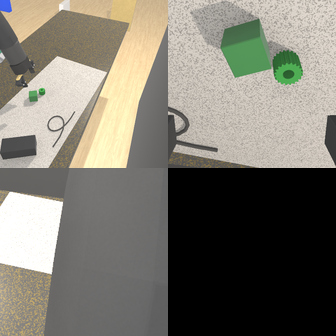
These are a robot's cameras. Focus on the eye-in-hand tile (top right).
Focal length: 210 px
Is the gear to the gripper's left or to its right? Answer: right
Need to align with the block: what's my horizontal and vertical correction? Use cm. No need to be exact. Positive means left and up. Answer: (0, 3)
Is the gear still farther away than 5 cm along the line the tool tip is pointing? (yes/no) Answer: Yes.
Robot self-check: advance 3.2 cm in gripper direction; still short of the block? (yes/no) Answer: Yes.
